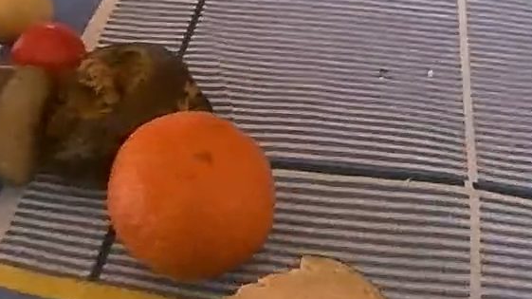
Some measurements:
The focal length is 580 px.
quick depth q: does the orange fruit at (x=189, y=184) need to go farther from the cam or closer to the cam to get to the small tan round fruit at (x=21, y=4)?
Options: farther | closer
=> farther
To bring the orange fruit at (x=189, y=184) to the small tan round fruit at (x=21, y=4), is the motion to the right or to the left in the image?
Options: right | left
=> left
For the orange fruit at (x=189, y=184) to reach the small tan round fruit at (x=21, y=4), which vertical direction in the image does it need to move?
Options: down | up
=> up
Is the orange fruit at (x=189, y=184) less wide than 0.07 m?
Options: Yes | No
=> Yes
